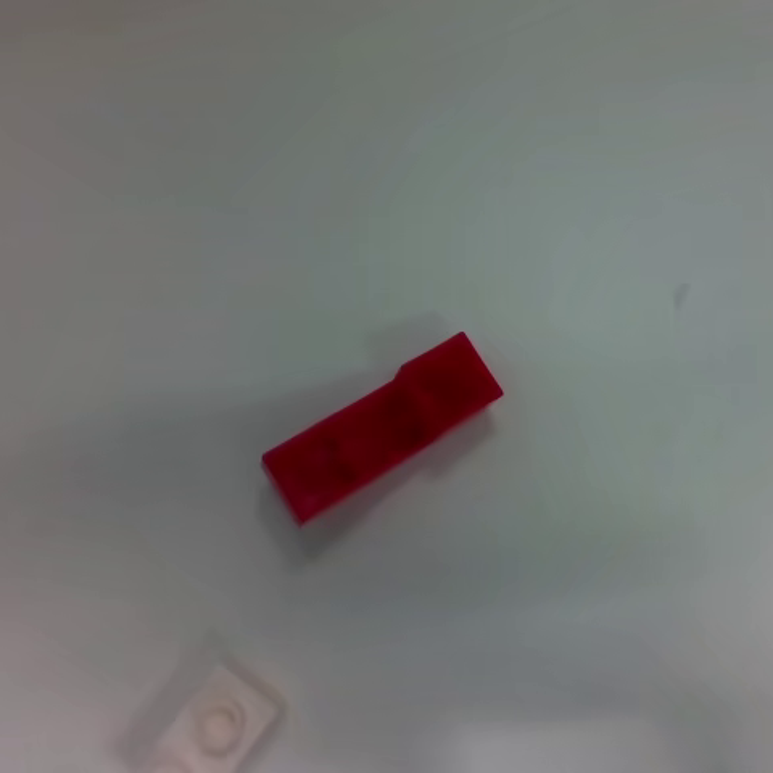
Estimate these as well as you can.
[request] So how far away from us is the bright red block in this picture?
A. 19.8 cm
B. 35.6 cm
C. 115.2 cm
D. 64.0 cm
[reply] A. 19.8 cm
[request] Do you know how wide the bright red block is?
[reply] 1.5 cm
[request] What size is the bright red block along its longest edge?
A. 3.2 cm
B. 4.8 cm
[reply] B. 4.8 cm
